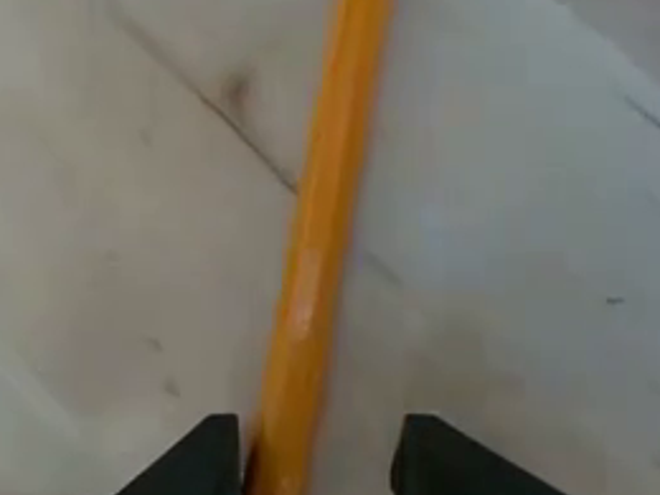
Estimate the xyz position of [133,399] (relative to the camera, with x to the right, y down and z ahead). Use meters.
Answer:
(-0.025, 0.020, 0.103)

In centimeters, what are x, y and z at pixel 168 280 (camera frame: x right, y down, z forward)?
(-2.1, 0.4, 10.6)

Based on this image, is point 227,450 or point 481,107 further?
point 481,107

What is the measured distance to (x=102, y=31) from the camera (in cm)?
11.3

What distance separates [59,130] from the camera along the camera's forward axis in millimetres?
110

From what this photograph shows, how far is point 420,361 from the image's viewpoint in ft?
0.342

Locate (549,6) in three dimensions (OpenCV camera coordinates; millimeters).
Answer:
(28, -32, 114)

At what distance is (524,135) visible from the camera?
0.110 metres

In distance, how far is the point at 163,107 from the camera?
111 millimetres

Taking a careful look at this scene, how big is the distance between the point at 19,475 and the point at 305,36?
6.9cm

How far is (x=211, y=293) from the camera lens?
10.6cm

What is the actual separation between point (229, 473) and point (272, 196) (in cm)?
3.9

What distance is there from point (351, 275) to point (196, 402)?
2.6 cm

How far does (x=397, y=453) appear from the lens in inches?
4.05

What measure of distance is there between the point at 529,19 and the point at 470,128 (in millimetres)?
17

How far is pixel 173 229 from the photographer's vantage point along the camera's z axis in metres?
0.108

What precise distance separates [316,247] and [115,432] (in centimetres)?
3.5

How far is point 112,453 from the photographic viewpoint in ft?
0.333
